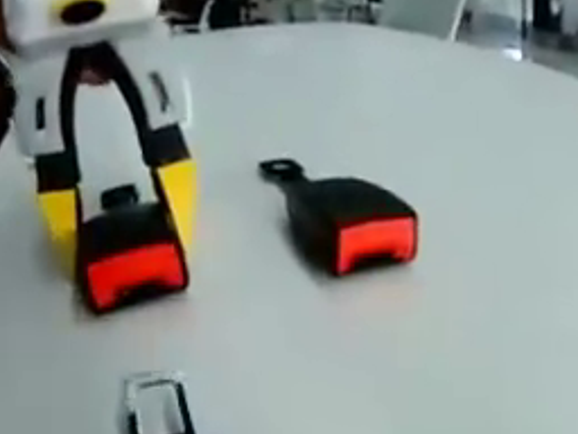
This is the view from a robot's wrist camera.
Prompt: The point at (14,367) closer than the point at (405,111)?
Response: yes

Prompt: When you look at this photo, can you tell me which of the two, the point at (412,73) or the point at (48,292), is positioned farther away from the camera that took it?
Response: The point at (412,73) is further away.

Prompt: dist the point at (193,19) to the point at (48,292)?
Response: Around 5290 millimeters.

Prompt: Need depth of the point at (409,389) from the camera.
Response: 169 millimeters from the camera.

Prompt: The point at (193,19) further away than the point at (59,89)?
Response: yes

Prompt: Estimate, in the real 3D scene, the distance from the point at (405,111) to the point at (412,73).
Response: 273 millimeters

